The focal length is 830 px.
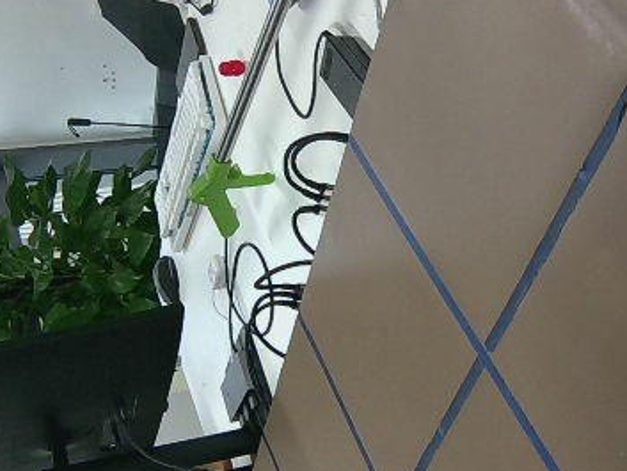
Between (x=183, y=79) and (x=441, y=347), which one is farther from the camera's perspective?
(x=183, y=79)

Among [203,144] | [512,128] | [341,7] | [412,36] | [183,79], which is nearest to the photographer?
[512,128]

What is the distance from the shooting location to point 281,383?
37.66 inches

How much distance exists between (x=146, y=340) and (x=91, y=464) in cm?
22.9

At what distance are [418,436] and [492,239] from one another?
211 millimetres

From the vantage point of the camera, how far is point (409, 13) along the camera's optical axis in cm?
59.8

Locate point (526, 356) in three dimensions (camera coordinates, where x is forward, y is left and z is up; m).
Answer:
(0.528, -0.137, -0.078)

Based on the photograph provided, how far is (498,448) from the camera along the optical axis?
1.873 feet

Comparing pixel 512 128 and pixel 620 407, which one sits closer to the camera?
pixel 620 407

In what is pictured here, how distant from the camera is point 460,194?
1.873 feet

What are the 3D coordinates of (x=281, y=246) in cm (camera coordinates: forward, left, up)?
(110.5, 4.2, -1.4)

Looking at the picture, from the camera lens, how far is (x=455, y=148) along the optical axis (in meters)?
0.568

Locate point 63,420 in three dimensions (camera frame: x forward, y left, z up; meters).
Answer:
(1.155, 0.343, -0.254)

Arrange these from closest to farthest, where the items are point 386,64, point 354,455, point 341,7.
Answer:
point 386,64 → point 354,455 → point 341,7

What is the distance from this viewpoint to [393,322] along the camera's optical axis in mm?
689

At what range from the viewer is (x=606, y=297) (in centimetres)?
45.4

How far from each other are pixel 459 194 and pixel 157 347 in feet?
2.136

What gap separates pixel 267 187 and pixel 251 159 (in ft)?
0.192

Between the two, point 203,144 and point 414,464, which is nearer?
point 414,464

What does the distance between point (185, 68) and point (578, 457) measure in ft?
3.396

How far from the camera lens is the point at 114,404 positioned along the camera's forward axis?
1.179 meters

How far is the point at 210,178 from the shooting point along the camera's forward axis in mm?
1028

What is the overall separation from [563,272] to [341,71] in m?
0.395
